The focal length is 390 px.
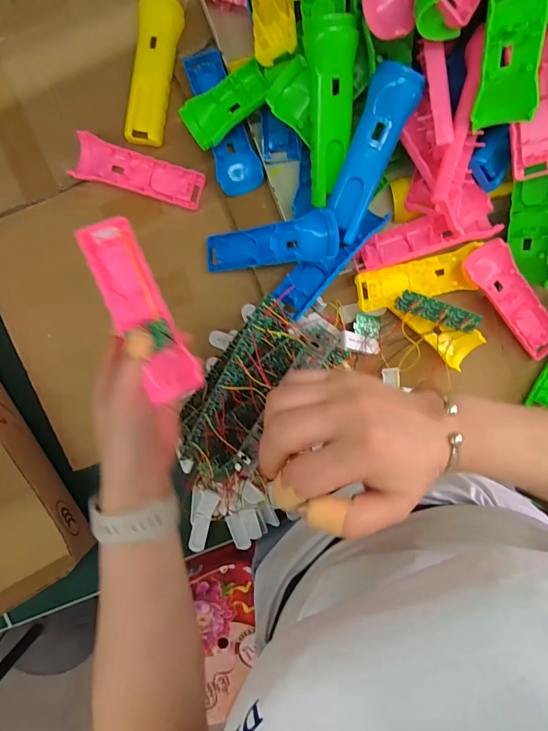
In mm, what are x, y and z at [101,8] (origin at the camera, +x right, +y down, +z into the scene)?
(-205, -424, 475)

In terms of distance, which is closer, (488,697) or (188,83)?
(488,697)

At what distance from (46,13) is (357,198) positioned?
429 millimetres

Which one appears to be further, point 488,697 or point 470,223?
point 470,223

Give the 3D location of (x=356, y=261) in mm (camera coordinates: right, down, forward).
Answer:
(95, -120, 455)

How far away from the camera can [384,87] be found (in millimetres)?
355

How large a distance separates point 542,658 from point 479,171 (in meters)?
0.399

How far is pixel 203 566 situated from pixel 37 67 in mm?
815

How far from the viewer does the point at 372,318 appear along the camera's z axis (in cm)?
47.0

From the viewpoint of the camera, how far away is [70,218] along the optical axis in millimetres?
481

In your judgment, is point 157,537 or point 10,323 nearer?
point 157,537

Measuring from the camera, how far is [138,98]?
44.1 centimetres

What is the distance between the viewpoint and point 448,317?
445 mm

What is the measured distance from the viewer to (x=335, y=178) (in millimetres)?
409

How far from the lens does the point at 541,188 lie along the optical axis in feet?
1.333

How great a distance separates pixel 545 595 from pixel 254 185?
436 mm

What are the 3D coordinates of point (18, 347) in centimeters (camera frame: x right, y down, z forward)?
(-32.1, -2.3, 49.7)

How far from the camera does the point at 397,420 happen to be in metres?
0.223

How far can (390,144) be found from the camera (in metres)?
0.378

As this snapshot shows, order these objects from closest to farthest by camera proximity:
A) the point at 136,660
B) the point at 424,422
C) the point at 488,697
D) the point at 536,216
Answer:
the point at 488,697, the point at 424,422, the point at 136,660, the point at 536,216

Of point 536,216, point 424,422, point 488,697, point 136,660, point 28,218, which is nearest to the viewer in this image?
point 488,697

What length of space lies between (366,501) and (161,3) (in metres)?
0.541

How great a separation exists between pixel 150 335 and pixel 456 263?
357 millimetres
